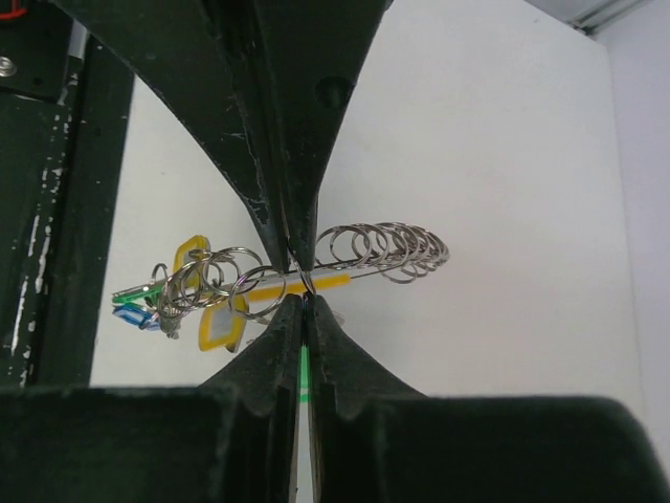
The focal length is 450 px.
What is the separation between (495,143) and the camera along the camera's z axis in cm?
57.7

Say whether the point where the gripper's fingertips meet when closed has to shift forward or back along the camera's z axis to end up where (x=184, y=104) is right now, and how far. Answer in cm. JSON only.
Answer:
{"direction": "back", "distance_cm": 5.7}

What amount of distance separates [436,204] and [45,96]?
38.1 centimetres

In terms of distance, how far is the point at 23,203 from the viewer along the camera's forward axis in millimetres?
302

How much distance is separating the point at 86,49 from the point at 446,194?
14.94 inches

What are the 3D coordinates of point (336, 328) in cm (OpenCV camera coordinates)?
(0.0, 1.9, 11.1)

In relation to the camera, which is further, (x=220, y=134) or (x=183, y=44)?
(x=220, y=134)

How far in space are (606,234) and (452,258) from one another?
1.011 feet

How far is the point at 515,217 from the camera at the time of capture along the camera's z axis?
572mm

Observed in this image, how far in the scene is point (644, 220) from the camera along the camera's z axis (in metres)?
0.68

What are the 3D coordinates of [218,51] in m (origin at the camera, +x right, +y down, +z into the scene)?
(-0.021, -0.036, 0.079)

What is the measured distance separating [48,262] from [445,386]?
14.91 inches

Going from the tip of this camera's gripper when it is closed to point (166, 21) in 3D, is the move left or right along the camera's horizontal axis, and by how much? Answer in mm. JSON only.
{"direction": "left", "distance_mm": 17}

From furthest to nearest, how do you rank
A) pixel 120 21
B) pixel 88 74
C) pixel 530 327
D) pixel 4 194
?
pixel 530 327
pixel 88 74
pixel 4 194
pixel 120 21

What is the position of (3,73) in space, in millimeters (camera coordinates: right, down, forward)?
(-236, -126, 305)

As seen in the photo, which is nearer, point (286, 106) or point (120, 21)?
point (120, 21)

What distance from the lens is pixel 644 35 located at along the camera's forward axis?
717 mm

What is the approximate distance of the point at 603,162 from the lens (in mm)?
694

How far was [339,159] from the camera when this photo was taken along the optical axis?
0.45 metres

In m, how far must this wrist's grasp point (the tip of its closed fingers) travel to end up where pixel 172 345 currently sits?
0.23

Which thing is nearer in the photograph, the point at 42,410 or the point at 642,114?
the point at 42,410

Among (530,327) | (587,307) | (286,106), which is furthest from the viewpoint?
(587,307)

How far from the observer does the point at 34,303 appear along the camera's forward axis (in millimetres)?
296

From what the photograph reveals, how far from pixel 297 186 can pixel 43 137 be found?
291 millimetres

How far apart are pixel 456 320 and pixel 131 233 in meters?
0.34

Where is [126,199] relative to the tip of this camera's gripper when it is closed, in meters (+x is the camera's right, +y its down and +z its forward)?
(-0.152, -0.057, 0.192)

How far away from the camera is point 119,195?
33.9 cm
